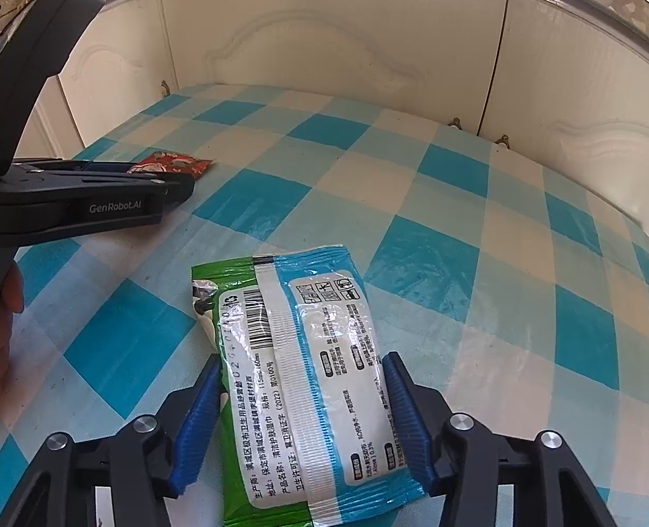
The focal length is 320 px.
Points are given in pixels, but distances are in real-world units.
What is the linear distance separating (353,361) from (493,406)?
0.067 metres

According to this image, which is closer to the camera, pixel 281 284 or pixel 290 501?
pixel 290 501

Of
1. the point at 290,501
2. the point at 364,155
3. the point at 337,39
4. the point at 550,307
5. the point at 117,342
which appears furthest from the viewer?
the point at 337,39

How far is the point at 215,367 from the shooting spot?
0.339 feet

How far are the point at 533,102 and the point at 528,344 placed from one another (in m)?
0.237

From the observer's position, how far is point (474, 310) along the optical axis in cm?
14.7

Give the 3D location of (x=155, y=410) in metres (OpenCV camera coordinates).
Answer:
(-0.068, 0.059, 0.107)

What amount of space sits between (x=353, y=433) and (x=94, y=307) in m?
0.142

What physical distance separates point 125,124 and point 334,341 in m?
0.347

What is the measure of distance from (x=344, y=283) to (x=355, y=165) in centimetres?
11.5

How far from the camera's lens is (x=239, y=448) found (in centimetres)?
8.9

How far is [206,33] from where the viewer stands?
30.6 centimetres

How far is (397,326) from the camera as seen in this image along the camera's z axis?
0.139 m

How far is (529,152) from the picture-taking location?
0.267 metres

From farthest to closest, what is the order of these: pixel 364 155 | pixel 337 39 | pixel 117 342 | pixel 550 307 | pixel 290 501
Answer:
pixel 337 39 > pixel 364 155 > pixel 550 307 > pixel 117 342 > pixel 290 501

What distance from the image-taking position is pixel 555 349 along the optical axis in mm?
131

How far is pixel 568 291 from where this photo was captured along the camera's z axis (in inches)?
6.17

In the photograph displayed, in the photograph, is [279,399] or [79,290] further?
[79,290]

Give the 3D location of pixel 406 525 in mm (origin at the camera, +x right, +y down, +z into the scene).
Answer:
(31, 92, 83)

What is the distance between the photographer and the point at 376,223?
184 mm

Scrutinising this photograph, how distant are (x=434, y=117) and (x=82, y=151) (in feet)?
1.225

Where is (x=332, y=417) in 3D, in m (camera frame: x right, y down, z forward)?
(0.003, 0.050, 0.097)

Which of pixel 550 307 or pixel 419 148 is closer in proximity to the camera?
pixel 550 307
